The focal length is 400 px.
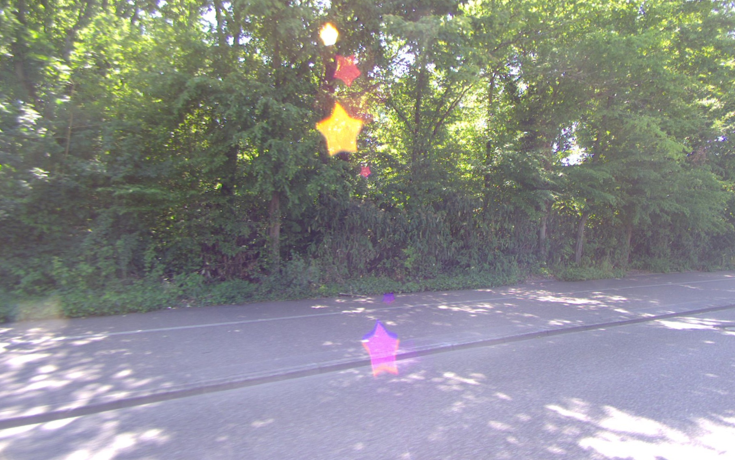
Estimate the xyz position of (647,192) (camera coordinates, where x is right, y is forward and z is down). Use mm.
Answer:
(10057, 14092, -1277)

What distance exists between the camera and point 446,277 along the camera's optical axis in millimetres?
10813

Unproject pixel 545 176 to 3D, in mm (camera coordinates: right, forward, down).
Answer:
(5696, 12626, -1640)

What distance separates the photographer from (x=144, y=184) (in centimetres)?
800

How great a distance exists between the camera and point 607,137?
14581 millimetres

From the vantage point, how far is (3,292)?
6.99m

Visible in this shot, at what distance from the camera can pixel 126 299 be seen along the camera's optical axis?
730 cm

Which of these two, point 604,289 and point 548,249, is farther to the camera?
point 548,249

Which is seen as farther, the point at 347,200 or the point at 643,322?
the point at 347,200

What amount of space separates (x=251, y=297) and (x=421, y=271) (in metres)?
5.03

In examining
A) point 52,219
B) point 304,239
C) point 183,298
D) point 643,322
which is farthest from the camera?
point 304,239

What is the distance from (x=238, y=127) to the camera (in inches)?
305

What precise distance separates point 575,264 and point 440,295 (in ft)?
24.7

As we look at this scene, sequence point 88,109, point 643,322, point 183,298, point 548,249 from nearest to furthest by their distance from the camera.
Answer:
point 643,322 < point 183,298 < point 88,109 < point 548,249

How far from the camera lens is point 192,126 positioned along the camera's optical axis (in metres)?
9.94

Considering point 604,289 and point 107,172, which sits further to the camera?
point 604,289

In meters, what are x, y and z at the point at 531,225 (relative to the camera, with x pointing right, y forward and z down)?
(6.56, 15.80, -0.18)

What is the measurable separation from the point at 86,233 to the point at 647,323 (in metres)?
10.7

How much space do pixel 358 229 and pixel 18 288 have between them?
7185 mm

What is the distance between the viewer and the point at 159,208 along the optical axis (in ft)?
31.1

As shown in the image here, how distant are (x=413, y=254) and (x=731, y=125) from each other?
53.6ft

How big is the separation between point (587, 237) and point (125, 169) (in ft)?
53.1

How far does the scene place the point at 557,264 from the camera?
13876mm
